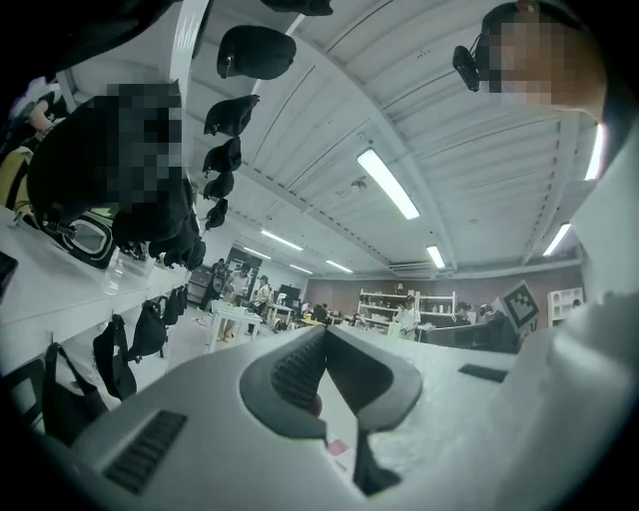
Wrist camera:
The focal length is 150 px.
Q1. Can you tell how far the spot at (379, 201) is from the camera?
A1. 2.28 m

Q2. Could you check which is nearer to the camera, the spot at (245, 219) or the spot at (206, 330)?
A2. the spot at (206, 330)

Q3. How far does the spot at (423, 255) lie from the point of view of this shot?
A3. 3.53 m

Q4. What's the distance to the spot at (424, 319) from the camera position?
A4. 3.37 m

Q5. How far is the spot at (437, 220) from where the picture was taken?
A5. 1.94 m

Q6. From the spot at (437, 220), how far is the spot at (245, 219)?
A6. 4.34 m

